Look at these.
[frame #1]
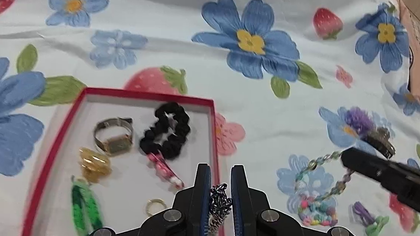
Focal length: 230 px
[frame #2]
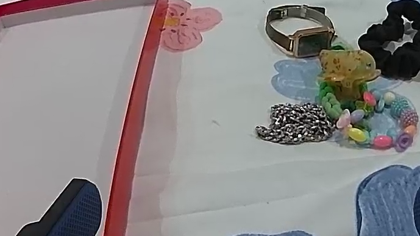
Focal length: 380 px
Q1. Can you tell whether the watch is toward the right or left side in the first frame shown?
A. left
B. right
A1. A

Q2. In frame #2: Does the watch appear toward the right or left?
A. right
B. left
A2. A

